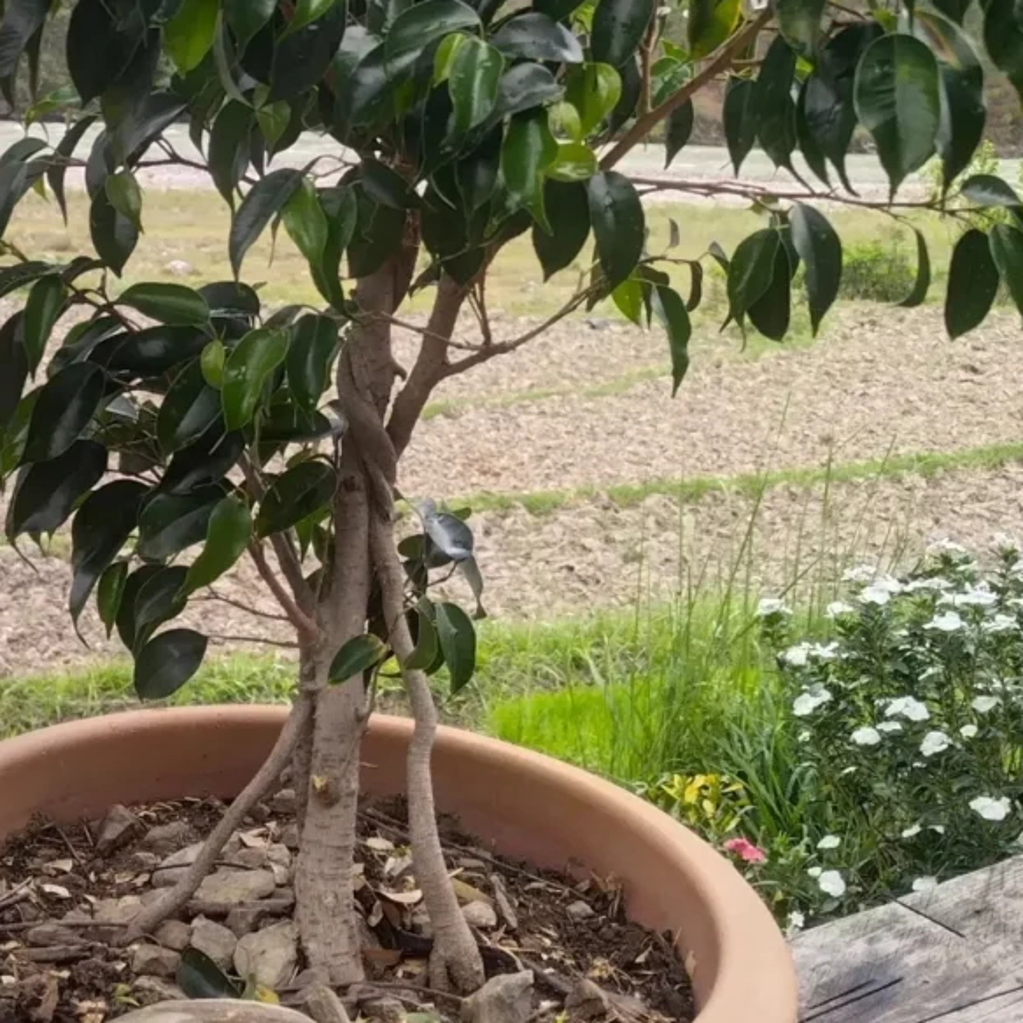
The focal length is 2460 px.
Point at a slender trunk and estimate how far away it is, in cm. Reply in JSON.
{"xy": [335, 755], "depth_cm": 113.8}
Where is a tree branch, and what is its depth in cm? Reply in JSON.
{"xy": [228, 824], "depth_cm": 112.6}
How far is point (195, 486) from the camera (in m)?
1.05
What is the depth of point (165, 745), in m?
1.25
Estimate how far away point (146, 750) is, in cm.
124.9
